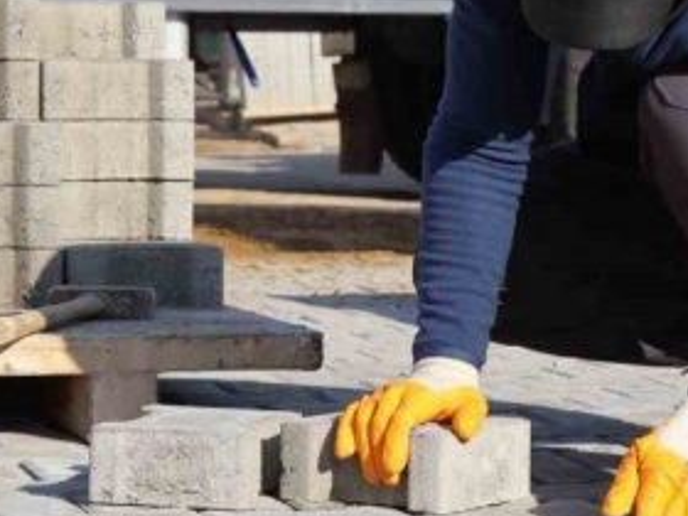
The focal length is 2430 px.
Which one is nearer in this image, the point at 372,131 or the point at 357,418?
the point at 357,418

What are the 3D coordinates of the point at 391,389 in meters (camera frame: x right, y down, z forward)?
(0.08, 0.22, 4.06)

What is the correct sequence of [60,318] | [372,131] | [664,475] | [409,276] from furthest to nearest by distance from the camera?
1. [372,131]
2. [409,276]
3. [60,318]
4. [664,475]

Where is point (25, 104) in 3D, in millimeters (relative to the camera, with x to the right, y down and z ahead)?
(-744, -360, 5742)

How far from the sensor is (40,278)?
19.0 feet

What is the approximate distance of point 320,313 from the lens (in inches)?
326

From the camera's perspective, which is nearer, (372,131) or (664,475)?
(664,475)

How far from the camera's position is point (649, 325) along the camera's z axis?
4669 millimetres

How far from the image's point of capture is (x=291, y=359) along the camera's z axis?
18.0 ft

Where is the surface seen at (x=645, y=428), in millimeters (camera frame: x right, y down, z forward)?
(660, 375, 5332)

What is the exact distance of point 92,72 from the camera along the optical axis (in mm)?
5777

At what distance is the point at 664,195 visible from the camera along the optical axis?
14.0 feet

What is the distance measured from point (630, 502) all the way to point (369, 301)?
5035mm

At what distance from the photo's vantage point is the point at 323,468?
4176 millimetres

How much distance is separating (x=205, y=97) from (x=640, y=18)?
77.7ft

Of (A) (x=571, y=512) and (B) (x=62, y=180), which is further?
(B) (x=62, y=180)

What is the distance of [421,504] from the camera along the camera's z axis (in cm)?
404

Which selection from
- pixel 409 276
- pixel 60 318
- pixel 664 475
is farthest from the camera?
pixel 409 276

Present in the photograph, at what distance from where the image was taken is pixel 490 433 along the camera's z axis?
4.09 metres

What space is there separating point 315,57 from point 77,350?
20.5 metres

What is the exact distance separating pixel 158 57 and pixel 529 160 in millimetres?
1566

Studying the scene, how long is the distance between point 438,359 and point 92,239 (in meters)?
1.95

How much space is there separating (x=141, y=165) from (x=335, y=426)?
1.84 metres
